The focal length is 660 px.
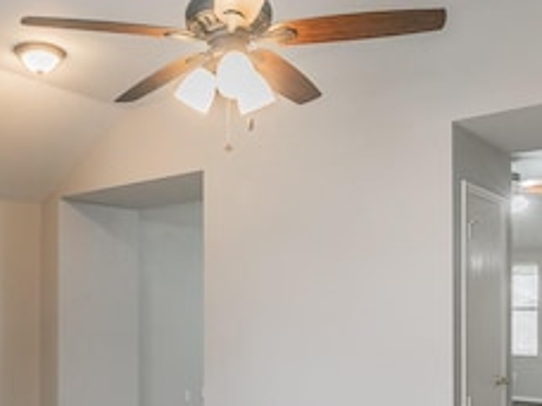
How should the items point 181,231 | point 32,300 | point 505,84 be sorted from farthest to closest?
point 181,231 → point 32,300 → point 505,84

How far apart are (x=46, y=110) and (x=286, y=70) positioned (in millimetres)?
2836

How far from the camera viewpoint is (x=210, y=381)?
4503 millimetres

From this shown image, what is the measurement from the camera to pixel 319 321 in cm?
405

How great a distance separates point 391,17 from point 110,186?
11.0 feet

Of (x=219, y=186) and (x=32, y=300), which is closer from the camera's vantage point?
(x=219, y=186)

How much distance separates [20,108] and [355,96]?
2.39m

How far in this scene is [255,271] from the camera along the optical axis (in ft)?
14.4

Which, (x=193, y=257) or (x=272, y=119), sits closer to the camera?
(x=272, y=119)

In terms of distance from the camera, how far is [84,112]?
5100 millimetres

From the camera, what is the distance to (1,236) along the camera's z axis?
5599mm

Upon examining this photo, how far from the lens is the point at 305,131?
428 cm

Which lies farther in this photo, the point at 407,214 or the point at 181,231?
the point at 181,231

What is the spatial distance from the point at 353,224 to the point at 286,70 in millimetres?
1558

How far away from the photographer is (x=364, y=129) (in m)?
4.05

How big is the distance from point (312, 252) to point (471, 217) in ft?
3.01

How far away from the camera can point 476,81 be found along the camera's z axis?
3.71 meters

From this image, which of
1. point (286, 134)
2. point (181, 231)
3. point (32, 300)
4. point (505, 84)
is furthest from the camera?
point (181, 231)

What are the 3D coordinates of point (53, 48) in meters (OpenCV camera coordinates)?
(-1.30, -0.89, 3.95)

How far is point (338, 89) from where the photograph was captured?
13.7ft

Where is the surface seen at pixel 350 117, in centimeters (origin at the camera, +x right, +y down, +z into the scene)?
(44, -47, 411)

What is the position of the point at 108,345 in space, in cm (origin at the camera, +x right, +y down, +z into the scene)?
(-155, 135, 595)

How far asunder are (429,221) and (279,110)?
125 centimetres
